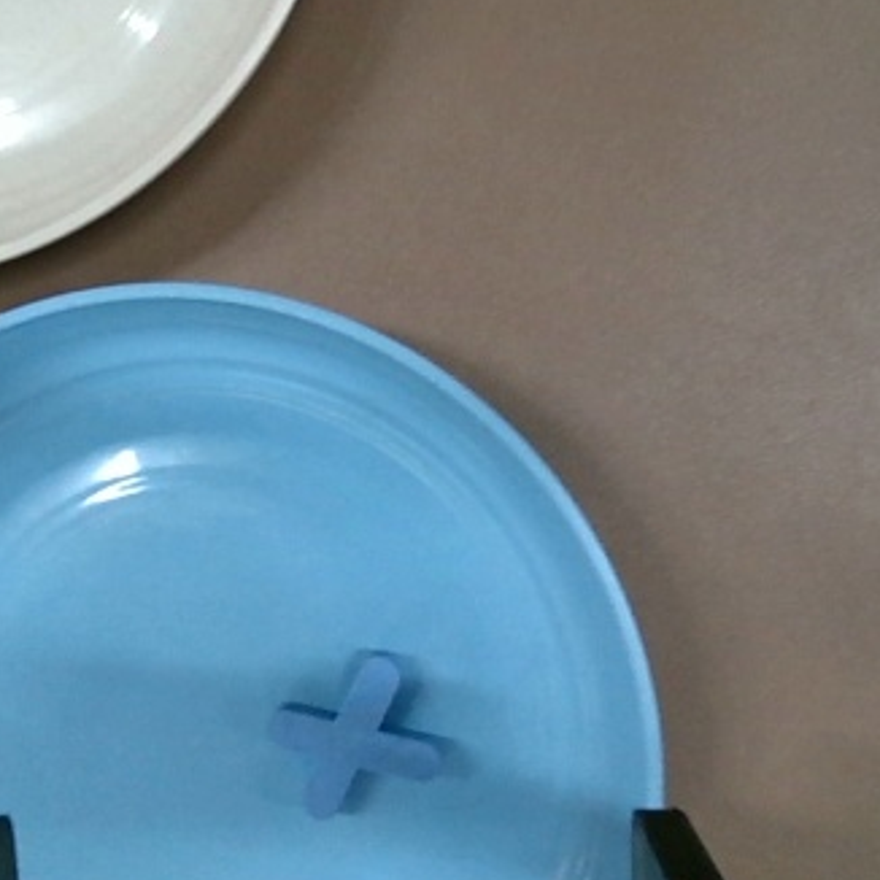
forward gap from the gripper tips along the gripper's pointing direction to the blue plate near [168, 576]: 3in.
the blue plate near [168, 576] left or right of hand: Left.
